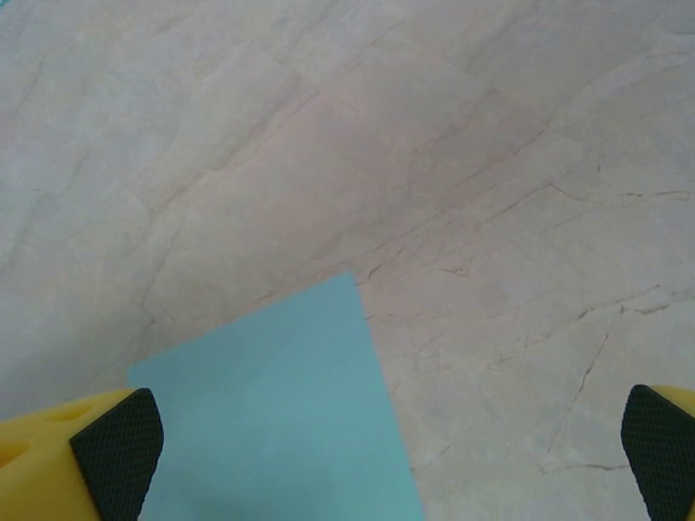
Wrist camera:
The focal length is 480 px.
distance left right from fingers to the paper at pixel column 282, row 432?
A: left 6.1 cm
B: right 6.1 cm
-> A
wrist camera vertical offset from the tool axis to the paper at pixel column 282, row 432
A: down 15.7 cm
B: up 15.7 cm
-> A
